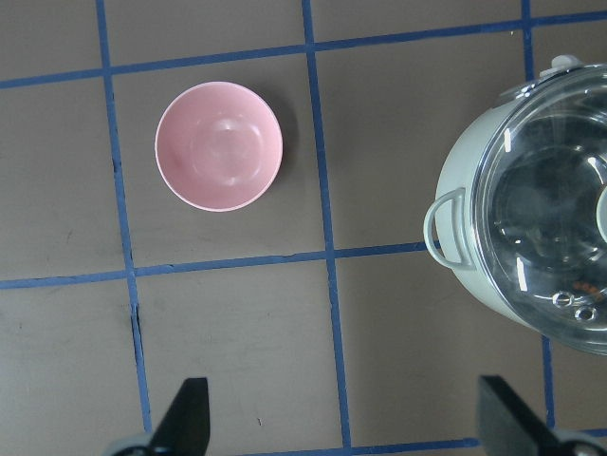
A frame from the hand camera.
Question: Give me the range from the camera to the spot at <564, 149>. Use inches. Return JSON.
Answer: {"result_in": 17.2}

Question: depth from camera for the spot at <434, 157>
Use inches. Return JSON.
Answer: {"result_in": 19.6}

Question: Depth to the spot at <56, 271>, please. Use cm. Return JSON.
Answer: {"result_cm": 52.8}

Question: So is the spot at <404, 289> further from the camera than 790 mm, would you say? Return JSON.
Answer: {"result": false}

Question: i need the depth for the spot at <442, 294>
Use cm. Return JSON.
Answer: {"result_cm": 50.6}

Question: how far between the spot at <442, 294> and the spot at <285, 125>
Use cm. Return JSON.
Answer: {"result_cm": 26.6}

